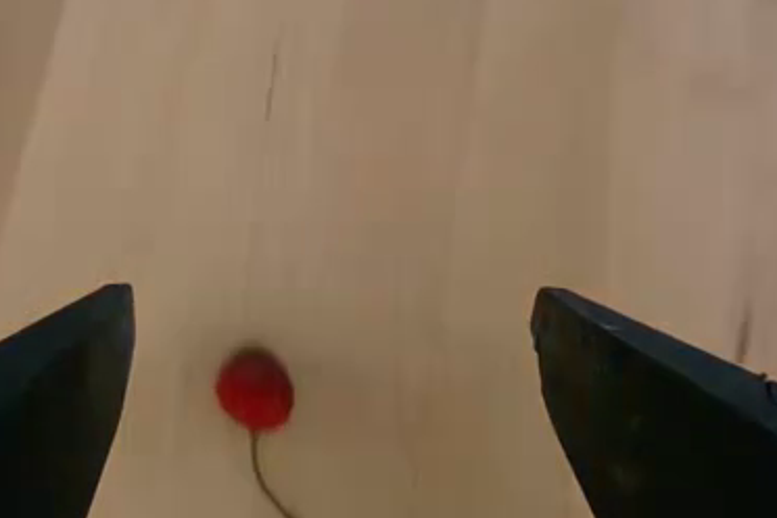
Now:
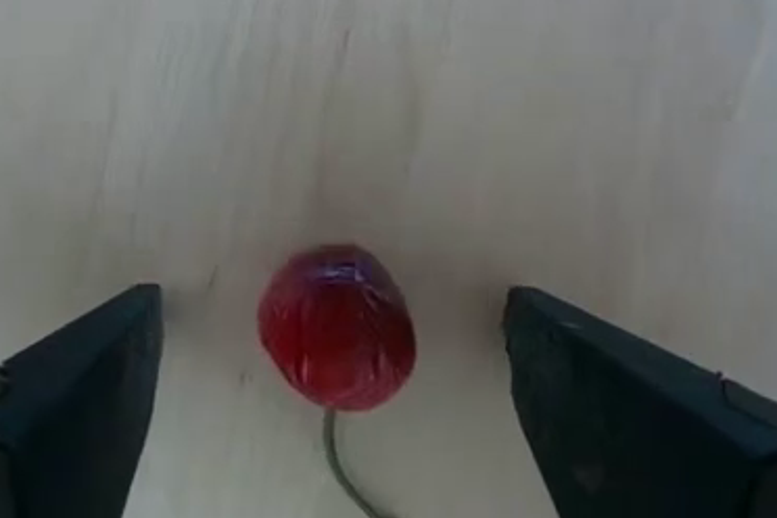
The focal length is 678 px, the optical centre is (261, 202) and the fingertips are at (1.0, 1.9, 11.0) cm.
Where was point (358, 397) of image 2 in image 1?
[265, 419]
